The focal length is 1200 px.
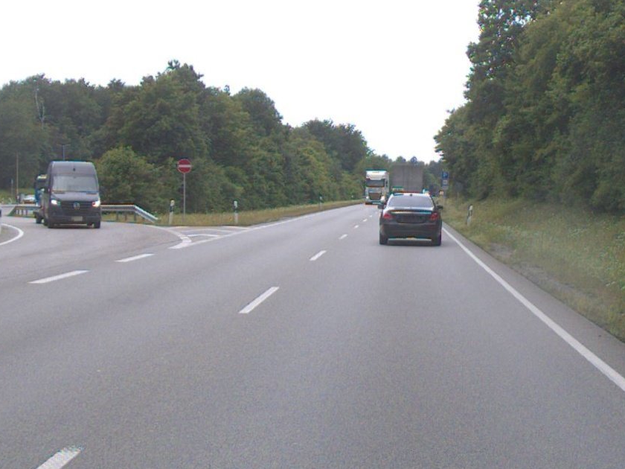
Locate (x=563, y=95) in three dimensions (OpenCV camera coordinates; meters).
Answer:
(10.12, -5.33, 47.60)

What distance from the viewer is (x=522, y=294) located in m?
17.4

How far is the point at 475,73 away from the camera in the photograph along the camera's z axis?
65.5 meters

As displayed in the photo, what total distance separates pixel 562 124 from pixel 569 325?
39172 mm

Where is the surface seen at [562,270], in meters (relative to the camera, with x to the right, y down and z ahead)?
(4.70, 0.65, 22.34)

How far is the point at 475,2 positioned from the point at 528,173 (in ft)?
36.1

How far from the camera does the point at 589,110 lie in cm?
4262

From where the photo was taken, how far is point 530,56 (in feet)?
175

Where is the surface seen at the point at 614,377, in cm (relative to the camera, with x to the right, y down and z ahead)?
(243, 110, 955)

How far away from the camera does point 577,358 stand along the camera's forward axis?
421 inches

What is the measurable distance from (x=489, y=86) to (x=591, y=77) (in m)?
23.8

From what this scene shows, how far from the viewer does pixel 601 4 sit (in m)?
41.0

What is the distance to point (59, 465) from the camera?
669cm

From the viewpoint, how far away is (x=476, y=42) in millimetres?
65159

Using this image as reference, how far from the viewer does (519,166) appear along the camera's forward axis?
217ft
